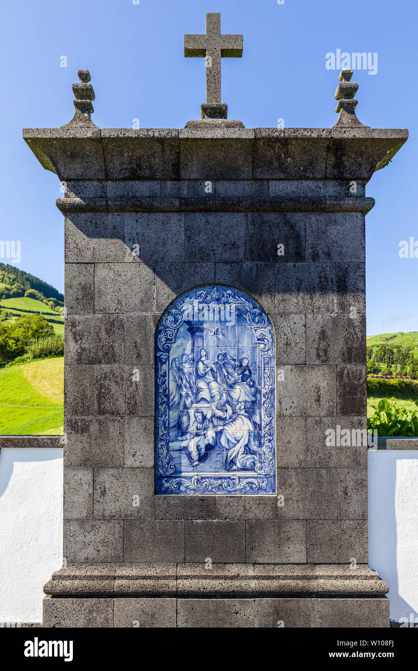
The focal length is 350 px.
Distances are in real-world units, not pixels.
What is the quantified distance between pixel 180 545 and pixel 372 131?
5277 millimetres

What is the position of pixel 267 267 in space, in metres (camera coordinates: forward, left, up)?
(4.22, -0.71, 0.82)

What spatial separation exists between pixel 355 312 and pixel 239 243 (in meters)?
1.62

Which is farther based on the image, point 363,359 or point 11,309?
point 11,309

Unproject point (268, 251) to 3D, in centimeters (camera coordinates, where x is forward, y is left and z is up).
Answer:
(423, -72, 102)

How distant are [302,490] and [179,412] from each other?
1.70 meters

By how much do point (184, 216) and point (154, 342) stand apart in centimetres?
158

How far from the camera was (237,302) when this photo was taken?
4.27 metres

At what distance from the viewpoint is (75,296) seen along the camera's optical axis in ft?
13.8

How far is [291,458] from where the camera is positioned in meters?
4.11

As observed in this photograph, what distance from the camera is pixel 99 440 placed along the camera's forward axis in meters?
4.12

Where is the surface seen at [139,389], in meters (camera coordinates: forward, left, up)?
(4.15, 0.82, -0.64)

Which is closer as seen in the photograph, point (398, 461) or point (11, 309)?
point (398, 461)

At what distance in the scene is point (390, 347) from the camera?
1061cm

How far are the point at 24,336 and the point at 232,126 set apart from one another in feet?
22.9

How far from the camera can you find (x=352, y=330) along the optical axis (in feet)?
13.7

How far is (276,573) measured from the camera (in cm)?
394

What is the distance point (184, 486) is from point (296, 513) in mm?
1337

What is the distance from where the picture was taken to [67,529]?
13.4ft

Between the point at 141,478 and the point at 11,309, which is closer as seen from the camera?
the point at 141,478

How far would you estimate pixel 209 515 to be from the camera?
13.2 ft
